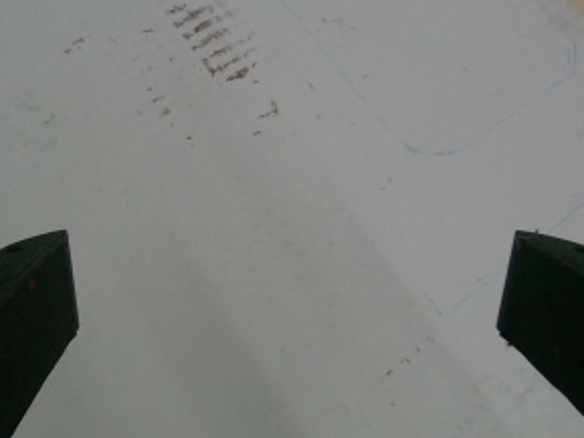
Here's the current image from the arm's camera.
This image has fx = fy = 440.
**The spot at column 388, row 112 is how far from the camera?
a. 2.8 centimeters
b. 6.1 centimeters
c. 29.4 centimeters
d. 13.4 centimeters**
c. 29.4 centimeters

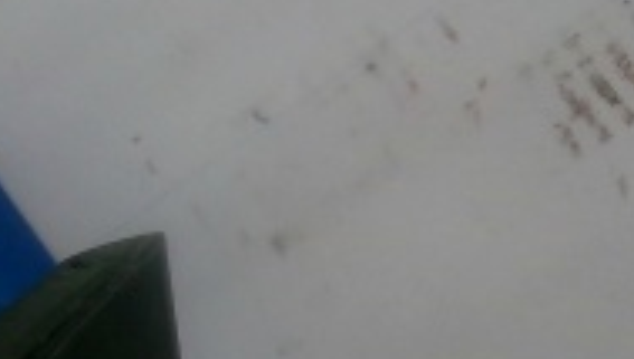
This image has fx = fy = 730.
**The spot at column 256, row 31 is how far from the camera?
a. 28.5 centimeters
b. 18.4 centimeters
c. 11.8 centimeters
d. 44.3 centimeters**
a. 28.5 centimeters

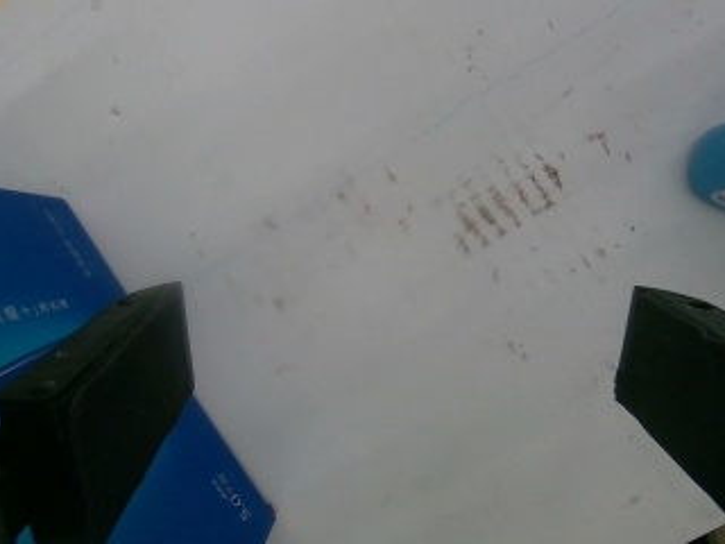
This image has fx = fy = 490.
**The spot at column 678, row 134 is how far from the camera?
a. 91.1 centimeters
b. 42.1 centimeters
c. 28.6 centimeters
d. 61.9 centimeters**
c. 28.6 centimeters

